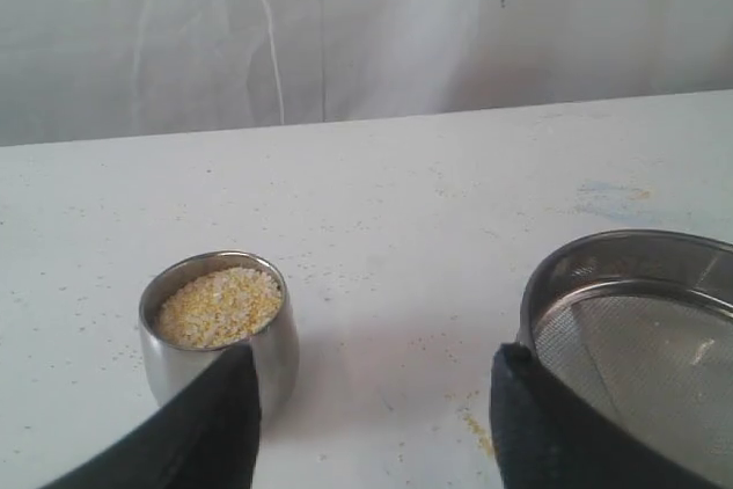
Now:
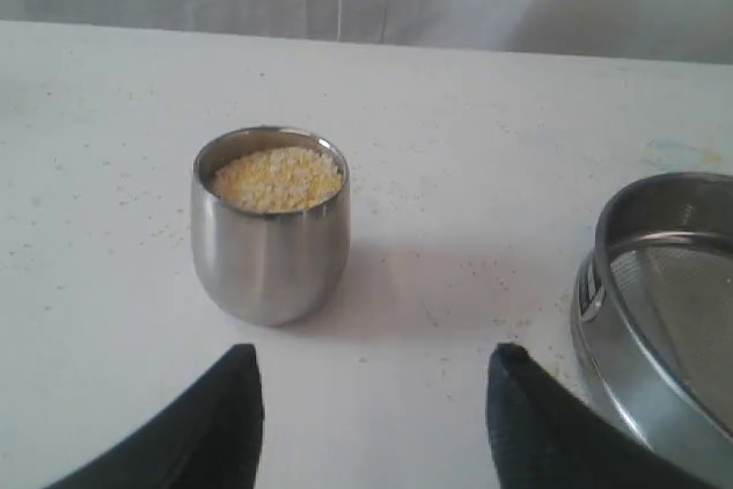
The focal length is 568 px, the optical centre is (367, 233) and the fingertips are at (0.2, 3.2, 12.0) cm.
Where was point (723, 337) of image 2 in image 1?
[656, 381]
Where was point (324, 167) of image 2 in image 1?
[264, 286]
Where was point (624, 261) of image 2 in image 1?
[559, 320]
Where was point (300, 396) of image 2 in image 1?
out of view
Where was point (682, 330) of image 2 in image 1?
[618, 380]
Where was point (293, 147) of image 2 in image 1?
[235, 268]
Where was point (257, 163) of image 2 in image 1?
[201, 291]
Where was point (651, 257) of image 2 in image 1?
[585, 311]
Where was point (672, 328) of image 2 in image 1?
[609, 379]
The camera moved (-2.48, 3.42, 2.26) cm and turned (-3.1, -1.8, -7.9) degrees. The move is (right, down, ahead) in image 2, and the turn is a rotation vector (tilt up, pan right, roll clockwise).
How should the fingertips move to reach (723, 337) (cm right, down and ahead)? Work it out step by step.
Match in image 1: (656, 381)
Lens distortion: small
With the camera's turn undone = (656, 381) rotated by (3.1, 1.8, 7.9) degrees = (653, 390)
Parallax in x = 653 - 723 = -70 px
Pixels from centre = 653 - 367 = 286 px
Depth = (focal length · move right - pixels from centre · move ahead) / parallax = (568 · (-2.48) - 286 · 2.26) / (-70) = (-1408.64 - 646.36) / (-70) = -2055 / (-70) = 29.4 cm
Right of the camera ≈ 18.1 cm
Down from the camera ≈ 5.3 cm
Offset = (right, down, depth) - fingertips = (18.1, 5.3, 29.4) - (0.2, 3.2, 12.0) = (17.9, 2.1, 17.4) cm
Between the fingers? no
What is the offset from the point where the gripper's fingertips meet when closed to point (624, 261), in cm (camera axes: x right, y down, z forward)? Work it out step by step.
Match in image 1: (559, 320)
Lens distortion: small
With the camera's turn undone = (559, 320) rotated by (3.1, 1.8, 7.9) degrees = (566, 316)
Parallax in x = 566 - 624 = -58 px
Pixels from centre = 566 - 367 = 199 px
Depth = (focal length · move right - pixels from centre · move ahead) / parallax = (568 · (-2.48) - 199 · 2.26) / (-58) = (-1408.64 - 449.74) / (-58) = -1858.38 / (-58) = 32.0 cm
Right of the camera = (x - centre x) · depth / focal length = (624 - 367) · 32.0 / 568 = 14.5 cm
Down from the camera = (y - centre y) · depth / focal length = (261 - 233) · 32.0 / 568 = 1.6 cm
Offset = (right, down, depth) - fingertips = (14.5, 1.6, 32.0) - (0.2, 3.2, 12.0) = (14.3, -1.6, 20.0) cm
Between the fingers? no
